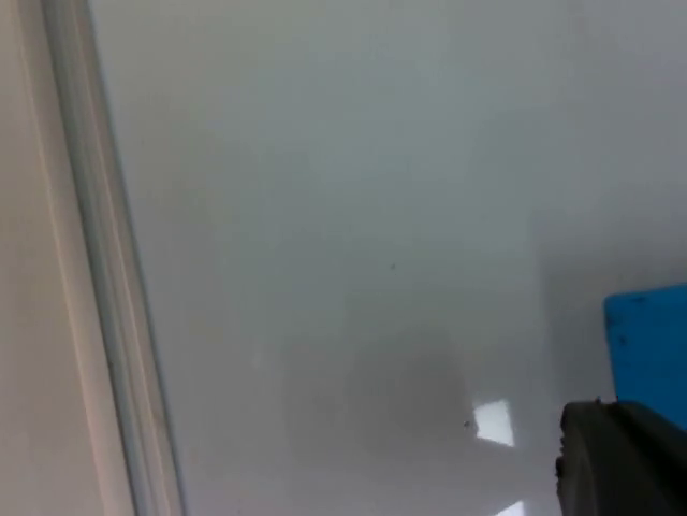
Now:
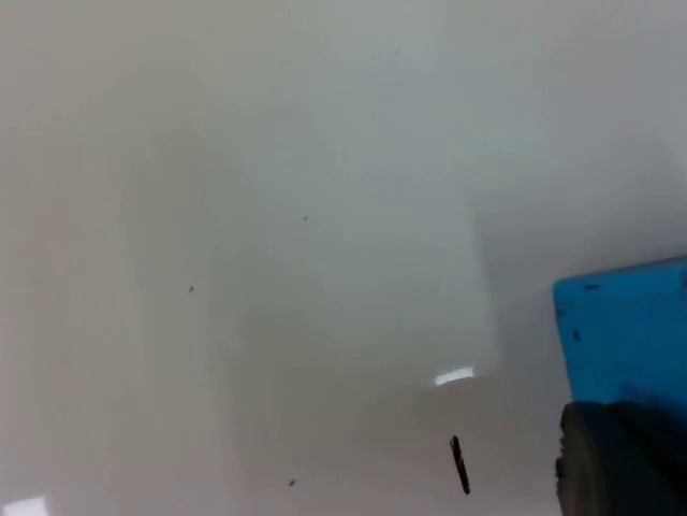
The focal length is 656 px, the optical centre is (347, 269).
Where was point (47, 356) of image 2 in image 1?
[280, 313]
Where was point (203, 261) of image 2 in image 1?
[399, 248]
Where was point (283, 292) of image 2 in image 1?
[461, 277]
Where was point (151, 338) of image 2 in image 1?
[359, 305]
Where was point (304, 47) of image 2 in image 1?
[483, 82]
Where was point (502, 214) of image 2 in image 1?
[639, 225]
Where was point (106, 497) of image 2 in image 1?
[321, 428]
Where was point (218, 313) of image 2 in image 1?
[410, 289]
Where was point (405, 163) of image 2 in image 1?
[561, 179]
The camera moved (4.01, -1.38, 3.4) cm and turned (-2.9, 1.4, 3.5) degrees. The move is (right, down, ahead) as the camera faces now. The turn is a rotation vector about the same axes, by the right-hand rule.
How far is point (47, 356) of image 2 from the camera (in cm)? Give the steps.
In image 1: (280, 313)
Lens distortion: small
Without the rotation = (280, 313) rotated by (2.9, -1.4, -3.5) degrees = (266, 284)
Disparity in x = 266 − 47 = 219 px
Pixels from centre = 266 − 347 = -81 px
Depth = (focal length × move right − pixels from centre × move ahead) ÷ disparity = (656 × 4.01 − (-81) × 3.4) ÷ 219 = (2630.56 − (-275.4)) ÷ 219 = 2905.96 ÷ 219 = 13.3 cm
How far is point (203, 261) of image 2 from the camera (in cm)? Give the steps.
In image 1: (399, 248)
Lens distortion: small
Without the rotation = (399, 248) rotated by (2.9, -1.4, -3.5) degrees = (381, 212)
Disparity in x = 381 − 203 = 178 px
Pixels from centre = 381 − 347 = 34 px
Depth = (focal length × move right − pixels from centre × move ahead) ÷ disparity = (656 × 4.01 − 34 × 3.4) ÷ 178 = (2630.56 − 115.6) ÷ 178 = 2514.96 ÷ 178 = 14.1 cm
